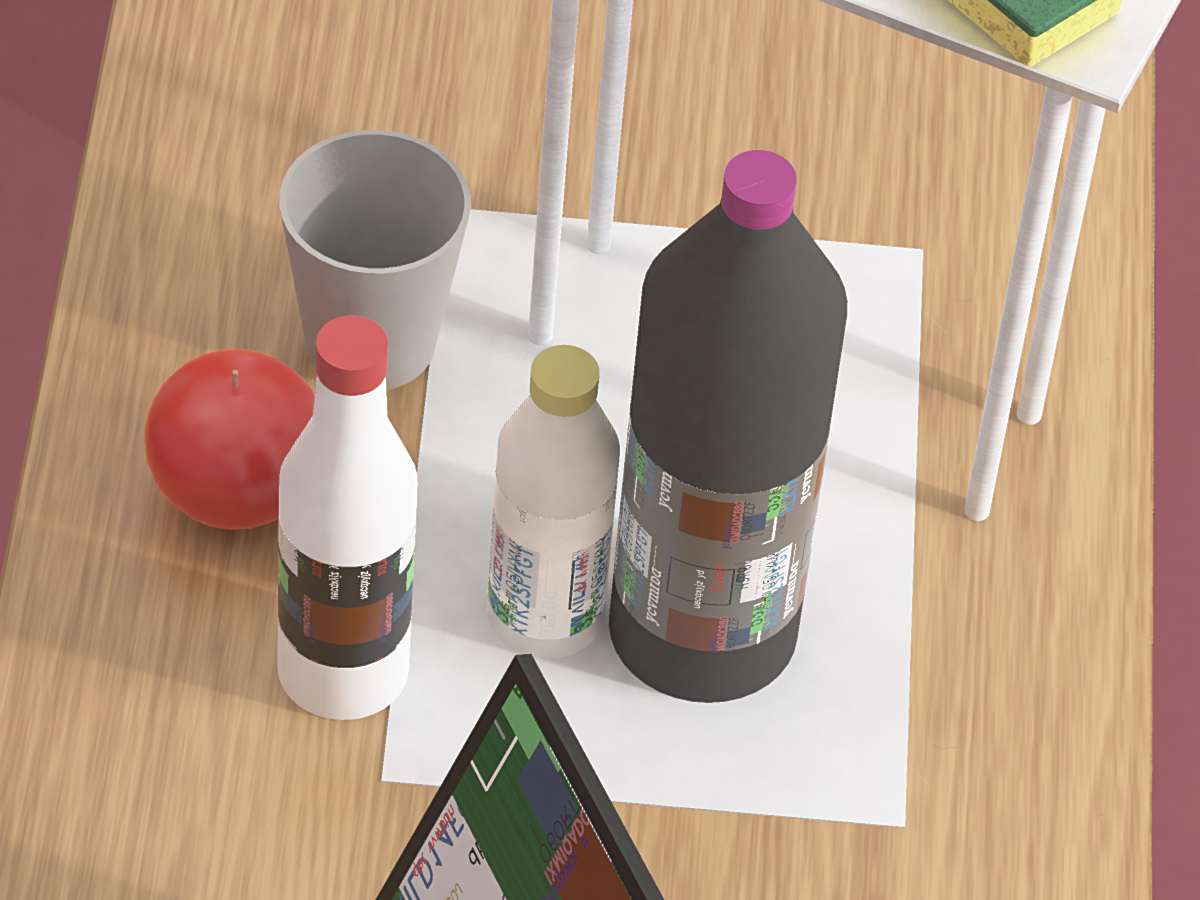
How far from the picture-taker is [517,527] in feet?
6.937

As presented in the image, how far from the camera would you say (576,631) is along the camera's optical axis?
7.126 feet

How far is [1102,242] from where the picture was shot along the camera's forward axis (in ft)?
7.754

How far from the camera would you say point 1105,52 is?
2.018m

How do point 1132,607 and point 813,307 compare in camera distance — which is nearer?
point 813,307

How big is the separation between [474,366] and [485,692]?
0.633 feet

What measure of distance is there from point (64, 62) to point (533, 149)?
0.992 metres

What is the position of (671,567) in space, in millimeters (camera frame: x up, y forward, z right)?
(-52, 2102, 32)

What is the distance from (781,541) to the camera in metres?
2.091

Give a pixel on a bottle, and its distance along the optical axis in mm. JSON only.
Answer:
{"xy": [346, 536], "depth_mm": 2048}

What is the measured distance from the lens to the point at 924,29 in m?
2.021

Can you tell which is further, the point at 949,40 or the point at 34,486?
the point at 34,486

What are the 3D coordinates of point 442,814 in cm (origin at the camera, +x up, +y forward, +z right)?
(-15.3, 199.8, -6.6)

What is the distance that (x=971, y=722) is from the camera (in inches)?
85.65

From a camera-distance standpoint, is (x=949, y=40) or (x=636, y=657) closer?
(x=949, y=40)

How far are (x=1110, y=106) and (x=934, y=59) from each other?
436 millimetres

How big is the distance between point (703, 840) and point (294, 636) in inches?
8.05

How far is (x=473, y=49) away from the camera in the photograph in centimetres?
242.0
